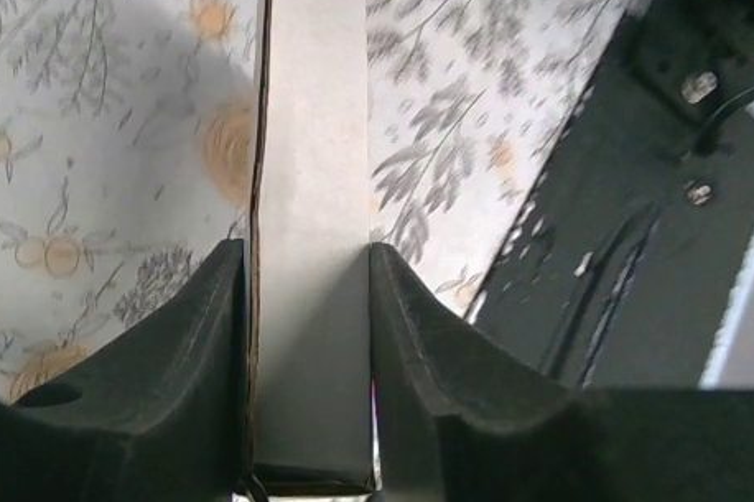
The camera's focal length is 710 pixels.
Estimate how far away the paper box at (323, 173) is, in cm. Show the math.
Real span ≈ 2.4 cm
Edges: (252, 173), (367, 173)
Apparent span = 367 - 252 = 115 px
Distance from the camera = focal length · real span / apparent span = 710 · 2.4 / 115 = 14.8 cm
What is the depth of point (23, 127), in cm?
23.8
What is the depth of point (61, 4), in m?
0.250
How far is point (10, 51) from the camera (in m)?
0.241
